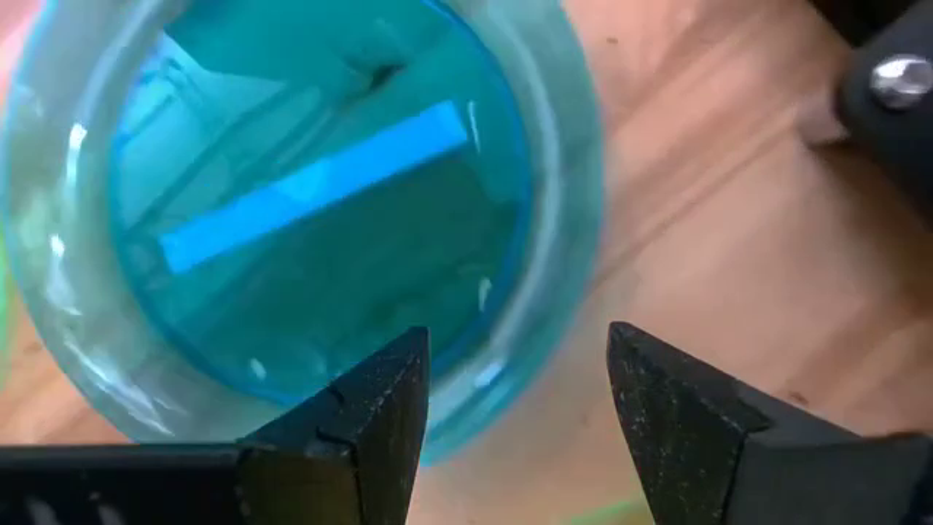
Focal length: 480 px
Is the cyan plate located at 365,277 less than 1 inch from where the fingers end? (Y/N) N
